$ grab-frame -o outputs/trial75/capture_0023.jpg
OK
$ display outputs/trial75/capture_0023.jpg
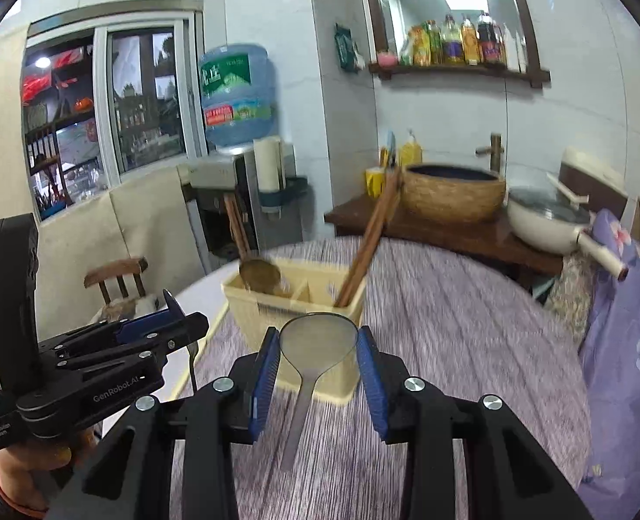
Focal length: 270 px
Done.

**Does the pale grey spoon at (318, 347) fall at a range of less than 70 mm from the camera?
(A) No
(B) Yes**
A

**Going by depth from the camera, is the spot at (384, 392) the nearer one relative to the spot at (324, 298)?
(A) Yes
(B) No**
A

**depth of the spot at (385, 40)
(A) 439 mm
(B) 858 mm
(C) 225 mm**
B

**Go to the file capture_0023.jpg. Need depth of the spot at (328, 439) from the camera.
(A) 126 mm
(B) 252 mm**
B

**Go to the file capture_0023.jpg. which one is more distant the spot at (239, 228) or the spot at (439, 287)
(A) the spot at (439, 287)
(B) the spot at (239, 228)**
A

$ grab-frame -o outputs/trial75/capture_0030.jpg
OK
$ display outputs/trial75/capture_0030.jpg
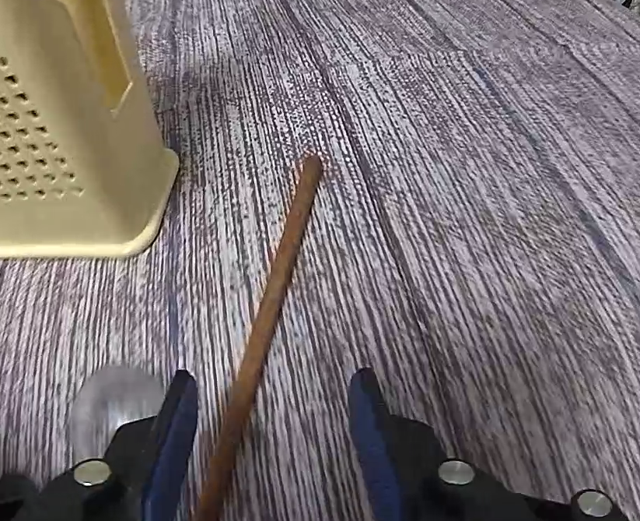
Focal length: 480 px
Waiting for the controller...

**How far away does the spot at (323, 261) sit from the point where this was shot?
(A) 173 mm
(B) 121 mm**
A

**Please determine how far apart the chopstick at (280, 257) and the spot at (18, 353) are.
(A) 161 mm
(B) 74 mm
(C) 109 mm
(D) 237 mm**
C

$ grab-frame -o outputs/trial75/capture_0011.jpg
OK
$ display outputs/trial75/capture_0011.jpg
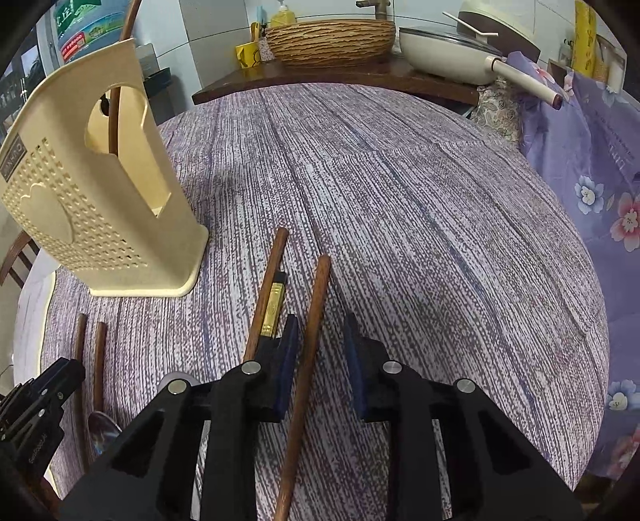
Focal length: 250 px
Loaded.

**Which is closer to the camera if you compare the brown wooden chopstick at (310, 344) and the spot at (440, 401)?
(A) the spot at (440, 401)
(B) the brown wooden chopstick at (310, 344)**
A

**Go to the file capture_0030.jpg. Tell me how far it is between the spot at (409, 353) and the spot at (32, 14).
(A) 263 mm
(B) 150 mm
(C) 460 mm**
B

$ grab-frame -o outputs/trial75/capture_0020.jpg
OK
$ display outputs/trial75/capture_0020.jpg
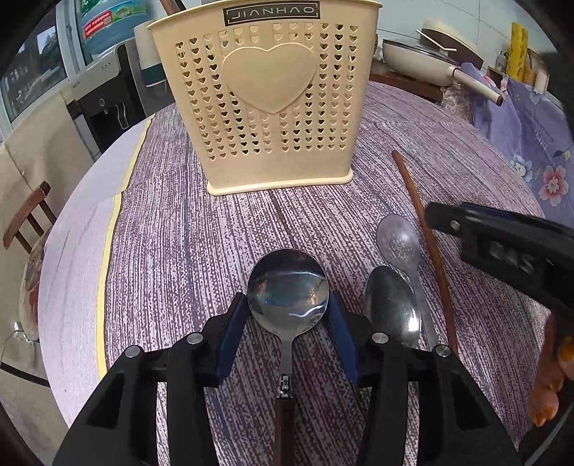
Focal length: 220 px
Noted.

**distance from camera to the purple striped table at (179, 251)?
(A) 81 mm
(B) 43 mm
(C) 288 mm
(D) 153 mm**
D

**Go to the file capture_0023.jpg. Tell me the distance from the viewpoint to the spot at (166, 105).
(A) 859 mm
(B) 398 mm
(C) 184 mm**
A

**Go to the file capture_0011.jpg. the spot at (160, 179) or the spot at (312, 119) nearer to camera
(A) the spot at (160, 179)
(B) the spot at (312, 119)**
A

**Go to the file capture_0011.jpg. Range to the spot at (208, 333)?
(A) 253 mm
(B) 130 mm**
B

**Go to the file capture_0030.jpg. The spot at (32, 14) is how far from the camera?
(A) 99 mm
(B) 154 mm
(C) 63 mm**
A

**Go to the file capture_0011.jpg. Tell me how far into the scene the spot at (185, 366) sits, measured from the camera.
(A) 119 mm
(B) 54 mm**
A

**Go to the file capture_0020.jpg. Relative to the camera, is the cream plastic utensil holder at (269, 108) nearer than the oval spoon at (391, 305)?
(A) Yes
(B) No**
B

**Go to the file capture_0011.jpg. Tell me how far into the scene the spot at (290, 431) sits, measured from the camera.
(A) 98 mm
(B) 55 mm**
A

